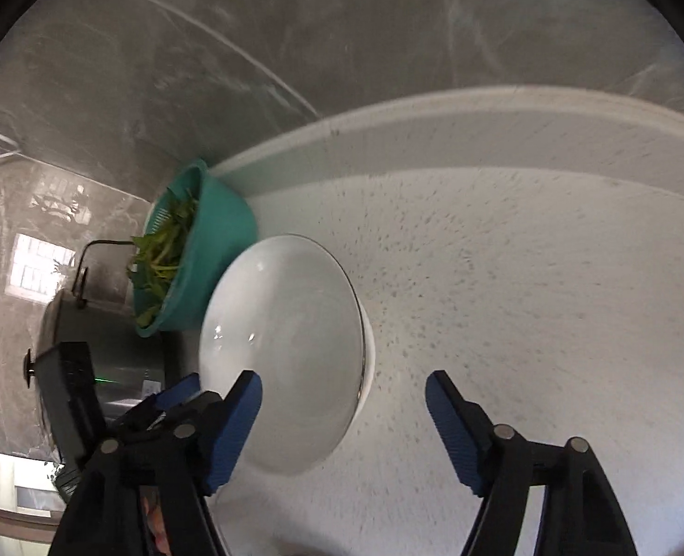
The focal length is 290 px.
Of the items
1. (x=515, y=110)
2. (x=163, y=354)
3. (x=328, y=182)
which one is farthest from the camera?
(x=163, y=354)

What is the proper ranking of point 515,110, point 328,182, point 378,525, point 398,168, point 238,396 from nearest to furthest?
1. point 238,396
2. point 515,110
3. point 378,525
4. point 398,168
5. point 328,182

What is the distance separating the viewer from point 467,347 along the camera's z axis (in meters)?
0.15

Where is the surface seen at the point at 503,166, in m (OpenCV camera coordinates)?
(0.109, -0.077, 0.160)

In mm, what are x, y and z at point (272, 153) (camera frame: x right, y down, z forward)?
(-59, -108, 223)

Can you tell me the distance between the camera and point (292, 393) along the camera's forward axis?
209 millimetres

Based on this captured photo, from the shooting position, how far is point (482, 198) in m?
0.17

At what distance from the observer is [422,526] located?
0.409 ft

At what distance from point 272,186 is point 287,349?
0.545 feet

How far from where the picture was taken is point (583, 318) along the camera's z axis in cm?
11.4

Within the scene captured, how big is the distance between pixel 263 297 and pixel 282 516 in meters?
0.20

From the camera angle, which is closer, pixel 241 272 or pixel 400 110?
pixel 400 110

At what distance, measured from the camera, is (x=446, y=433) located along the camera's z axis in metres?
0.08

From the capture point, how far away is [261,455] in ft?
0.56

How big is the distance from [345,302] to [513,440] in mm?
152

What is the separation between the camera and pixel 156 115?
0.579 ft

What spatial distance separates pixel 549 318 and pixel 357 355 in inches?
4.95

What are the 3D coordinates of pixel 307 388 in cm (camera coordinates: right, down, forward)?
(-2.6, 8.3, 20.2)

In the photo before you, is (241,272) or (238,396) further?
(241,272)

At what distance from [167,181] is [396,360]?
377 mm

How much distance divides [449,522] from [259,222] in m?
0.32

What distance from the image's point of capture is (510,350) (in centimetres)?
13.5
